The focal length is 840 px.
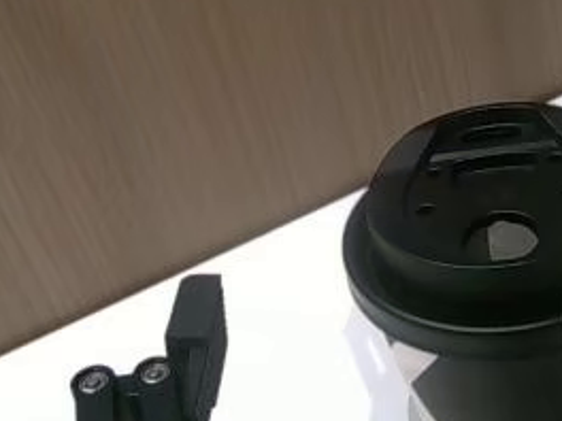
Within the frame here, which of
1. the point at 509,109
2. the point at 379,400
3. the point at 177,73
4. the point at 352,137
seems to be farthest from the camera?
the point at 352,137

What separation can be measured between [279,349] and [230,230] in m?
0.080

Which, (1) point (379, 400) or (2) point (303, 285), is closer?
(1) point (379, 400)

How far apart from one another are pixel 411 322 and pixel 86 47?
0.209m

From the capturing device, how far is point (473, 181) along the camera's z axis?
0.214 m

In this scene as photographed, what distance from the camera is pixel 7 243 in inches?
14.84

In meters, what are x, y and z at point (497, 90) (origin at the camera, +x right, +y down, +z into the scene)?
(0.115, -0.064, 0.435)

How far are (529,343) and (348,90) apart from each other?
23.5 cm

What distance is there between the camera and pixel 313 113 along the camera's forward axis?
0.401 m

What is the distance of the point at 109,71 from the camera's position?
35.6 cm

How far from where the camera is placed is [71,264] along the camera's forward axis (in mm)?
393

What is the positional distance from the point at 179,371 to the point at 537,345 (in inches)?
3.12

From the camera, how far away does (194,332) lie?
165 millimetres

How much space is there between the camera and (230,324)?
0.375 m

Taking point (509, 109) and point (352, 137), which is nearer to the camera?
point (509, 109)

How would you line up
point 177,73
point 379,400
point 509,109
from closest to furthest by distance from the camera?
1. point 509,109
2. point 379,400
3. point 177,73

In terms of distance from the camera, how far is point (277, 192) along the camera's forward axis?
1.360ft

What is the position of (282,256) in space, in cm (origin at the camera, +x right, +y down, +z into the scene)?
(0.1, 2.1, 40.5)

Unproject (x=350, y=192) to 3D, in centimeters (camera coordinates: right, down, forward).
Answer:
(3.6, -1.0, 43.0)

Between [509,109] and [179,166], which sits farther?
[179,166]

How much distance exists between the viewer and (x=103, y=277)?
1.318ft

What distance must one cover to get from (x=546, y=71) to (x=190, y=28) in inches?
7.87

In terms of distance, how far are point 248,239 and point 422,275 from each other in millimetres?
232
